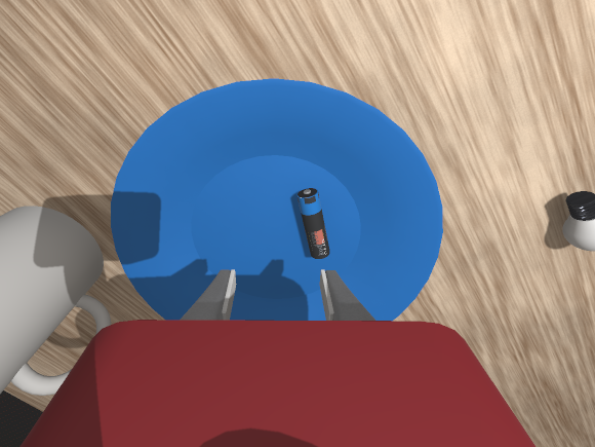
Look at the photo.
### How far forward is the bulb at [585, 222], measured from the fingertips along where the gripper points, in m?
0.040

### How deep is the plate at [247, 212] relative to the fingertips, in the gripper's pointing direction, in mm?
60

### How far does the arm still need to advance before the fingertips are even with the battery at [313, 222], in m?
0.045

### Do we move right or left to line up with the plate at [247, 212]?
left

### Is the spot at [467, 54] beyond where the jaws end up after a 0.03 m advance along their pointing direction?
Yes

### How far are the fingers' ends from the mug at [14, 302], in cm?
14.8

